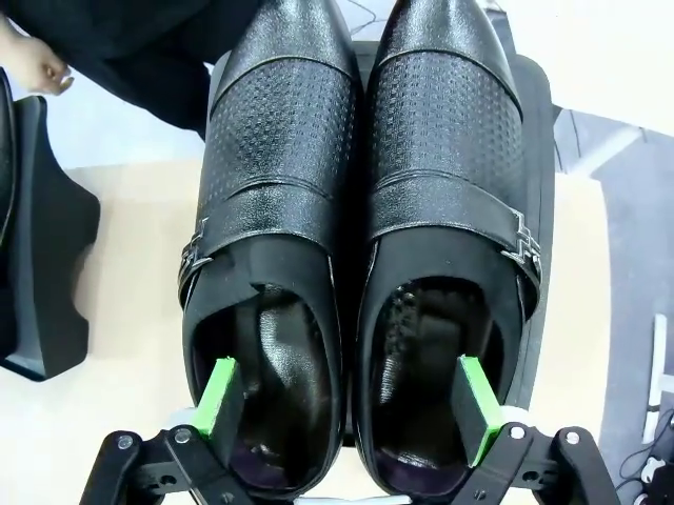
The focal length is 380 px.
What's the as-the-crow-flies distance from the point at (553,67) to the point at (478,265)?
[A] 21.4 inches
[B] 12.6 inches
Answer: B
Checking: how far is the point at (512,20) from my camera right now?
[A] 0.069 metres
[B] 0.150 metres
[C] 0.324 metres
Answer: C
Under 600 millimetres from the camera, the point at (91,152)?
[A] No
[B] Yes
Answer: A
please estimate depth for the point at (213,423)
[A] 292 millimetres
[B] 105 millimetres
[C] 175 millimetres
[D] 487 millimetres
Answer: B
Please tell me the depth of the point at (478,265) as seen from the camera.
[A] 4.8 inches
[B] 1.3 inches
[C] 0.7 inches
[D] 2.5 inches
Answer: A
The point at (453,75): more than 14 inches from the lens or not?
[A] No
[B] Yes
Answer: A
